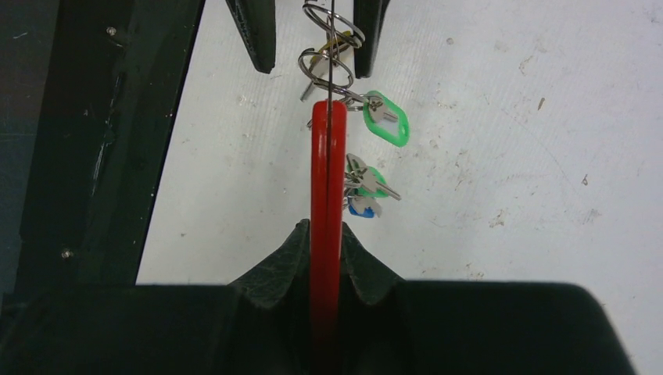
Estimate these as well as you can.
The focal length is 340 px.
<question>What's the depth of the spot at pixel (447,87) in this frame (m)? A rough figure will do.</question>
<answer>0.33</answer>
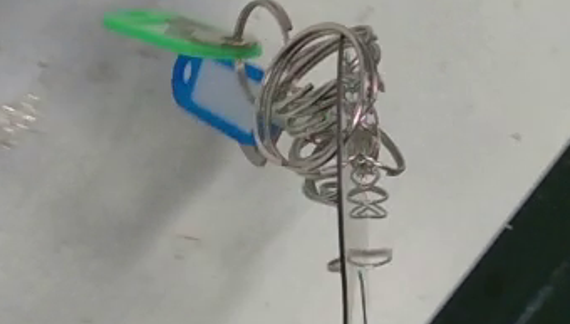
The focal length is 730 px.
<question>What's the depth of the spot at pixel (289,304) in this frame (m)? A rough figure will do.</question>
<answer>0.33</answer>
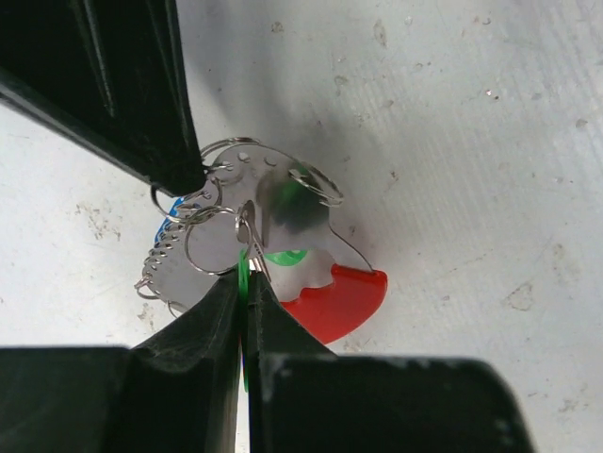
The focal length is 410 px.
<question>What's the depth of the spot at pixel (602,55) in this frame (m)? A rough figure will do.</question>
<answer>0.15</answer>
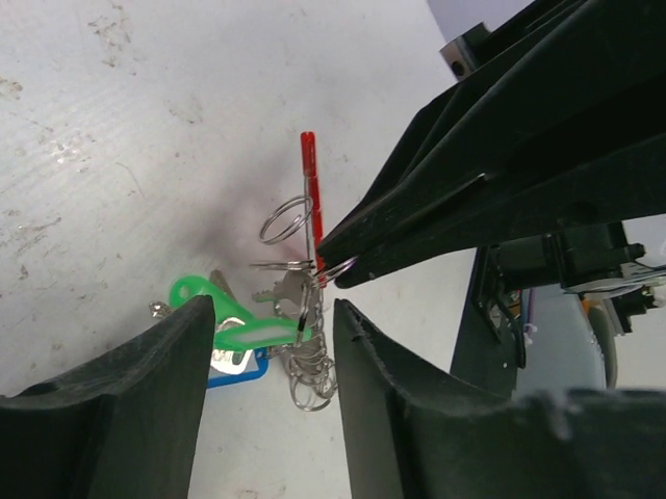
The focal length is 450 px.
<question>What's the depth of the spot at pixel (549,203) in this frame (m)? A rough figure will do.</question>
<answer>0.13</answer>
